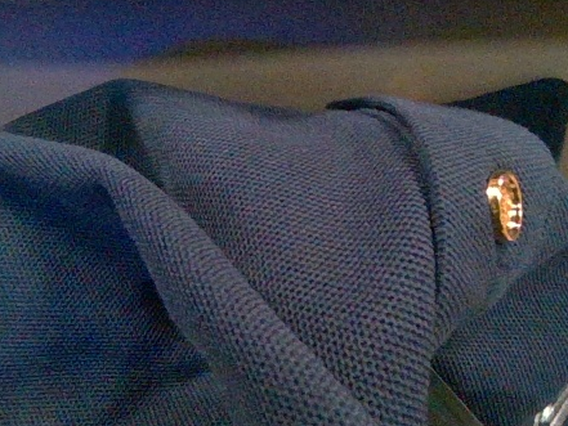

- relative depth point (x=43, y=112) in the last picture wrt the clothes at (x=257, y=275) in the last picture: 4.0 cm.
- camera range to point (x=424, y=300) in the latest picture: 6.8 cm.
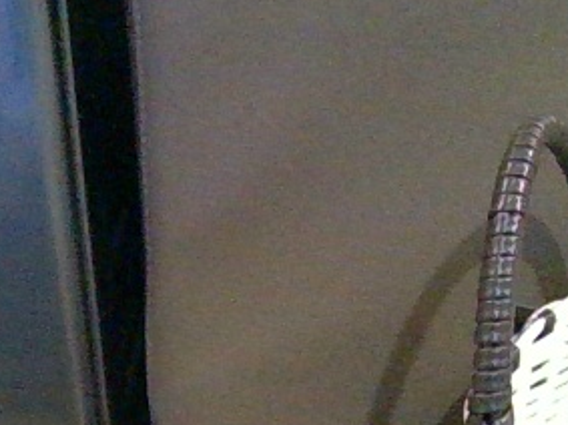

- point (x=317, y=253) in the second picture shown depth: 37.5 cm.
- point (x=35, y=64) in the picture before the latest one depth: 16.1 cm.
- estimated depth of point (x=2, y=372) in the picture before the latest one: 9.7 cm.
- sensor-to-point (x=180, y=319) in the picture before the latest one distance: 6.9 cm.
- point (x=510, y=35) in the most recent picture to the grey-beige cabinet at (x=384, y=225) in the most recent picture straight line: 9.3 cm.
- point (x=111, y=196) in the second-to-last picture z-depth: 8.3 cm.
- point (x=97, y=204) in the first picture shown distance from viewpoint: 8.9 cm.
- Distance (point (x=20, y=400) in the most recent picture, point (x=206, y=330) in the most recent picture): 9.9 cm.
